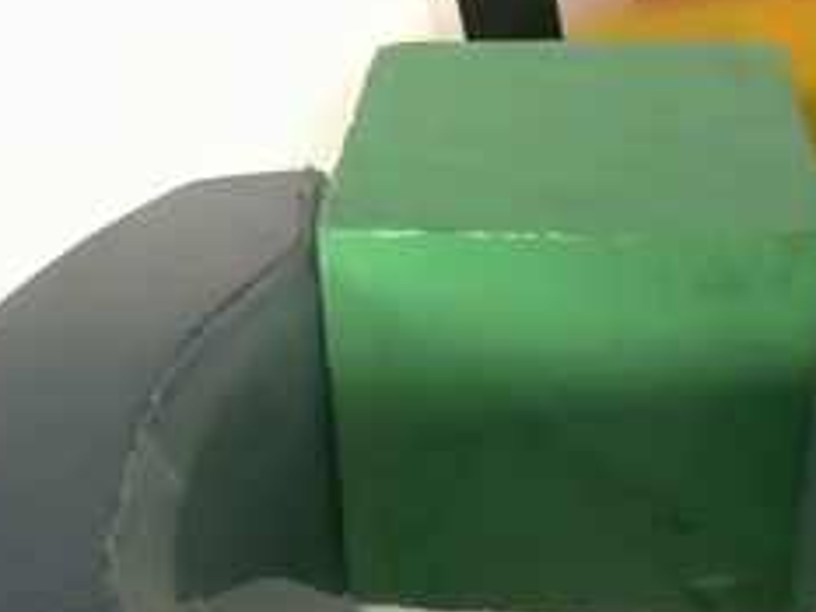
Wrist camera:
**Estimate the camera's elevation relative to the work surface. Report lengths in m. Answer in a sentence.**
It's 0.252 m up.

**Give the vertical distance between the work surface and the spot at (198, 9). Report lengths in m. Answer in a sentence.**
It's 0.000 m up.

